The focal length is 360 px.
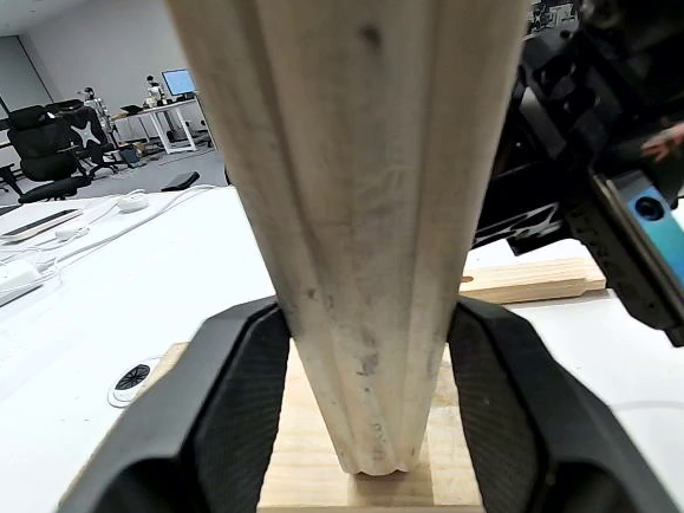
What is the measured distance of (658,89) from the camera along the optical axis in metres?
0.076

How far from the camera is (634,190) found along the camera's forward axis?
0.092 meters

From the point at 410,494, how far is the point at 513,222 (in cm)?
12.1

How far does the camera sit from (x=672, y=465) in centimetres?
16.6

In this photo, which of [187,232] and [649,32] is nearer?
[649,32]

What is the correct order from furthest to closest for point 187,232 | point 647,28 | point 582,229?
point 187,232, point 582,229, point 647,28

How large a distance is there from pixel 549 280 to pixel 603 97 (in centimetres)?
23.1

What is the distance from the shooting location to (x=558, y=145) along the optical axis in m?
0.100

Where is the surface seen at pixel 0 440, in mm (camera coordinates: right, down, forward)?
(-276, 148, 292)

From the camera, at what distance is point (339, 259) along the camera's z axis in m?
0.065

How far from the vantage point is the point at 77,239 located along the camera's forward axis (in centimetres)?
71.1

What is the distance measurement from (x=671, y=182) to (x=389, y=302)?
0.326ft

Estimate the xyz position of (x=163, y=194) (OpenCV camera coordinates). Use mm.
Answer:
(-413, -142, 877)

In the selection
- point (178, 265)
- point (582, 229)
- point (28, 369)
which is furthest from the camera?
point (178, 265)

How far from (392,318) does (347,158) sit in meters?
0.039

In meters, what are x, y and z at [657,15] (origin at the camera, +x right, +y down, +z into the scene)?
(0.061, -0.046, 0.067)

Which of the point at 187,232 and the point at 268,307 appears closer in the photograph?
the point at 268,307

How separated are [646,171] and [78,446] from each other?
367 mm

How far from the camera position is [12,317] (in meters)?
0.487

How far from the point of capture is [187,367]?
6.4 centimetres

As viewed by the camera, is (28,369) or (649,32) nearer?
(649,32)

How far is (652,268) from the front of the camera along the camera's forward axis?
0.085 metres

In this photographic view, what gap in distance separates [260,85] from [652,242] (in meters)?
0.099
